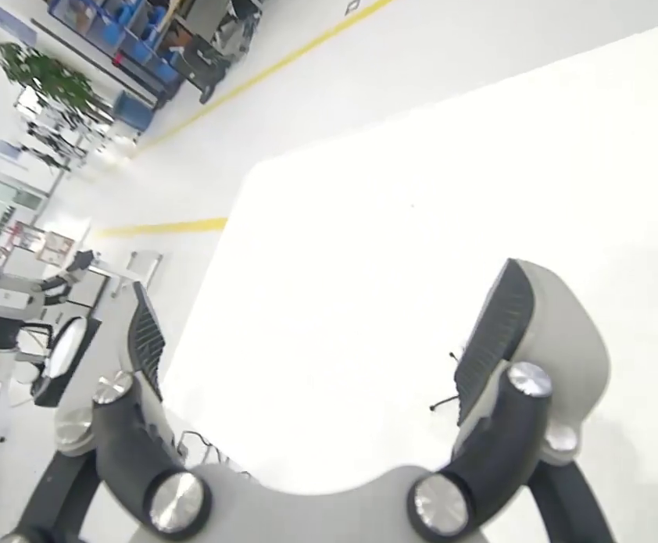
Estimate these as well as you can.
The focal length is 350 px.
Range to pixel (408, 232)? 0.48 meters
Which object, pixel (287, 352) or pixel (273, 48), has more distance to the camera? Pixel (273, 48)
Could you estimate how far pixel (259, 95) is from the camera? 2.80 meters
Which one is deeper in the image, pixel (293, 91) or pixel (649, 3)? Pixel (293, 91)
Using depth, how far is pixel (408, 232) from pixel (293, 91)? 2.35 meters
Camera distance of pixel (286, 101)? 2.43 meters
If I drew a straight line from pixel (287, 352) to pixel (649, 3), how long would it be? 1.52 meters
Calculate the distance from pixel (273, 48) to pixel (259, 95). 0.53 meters
